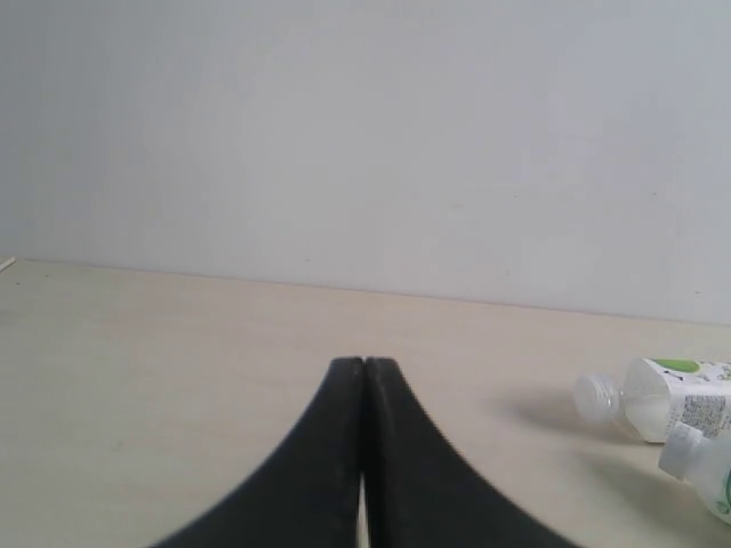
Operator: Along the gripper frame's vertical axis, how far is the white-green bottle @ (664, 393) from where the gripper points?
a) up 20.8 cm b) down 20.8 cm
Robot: b
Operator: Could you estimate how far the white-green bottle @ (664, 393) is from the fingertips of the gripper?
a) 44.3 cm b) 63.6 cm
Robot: a
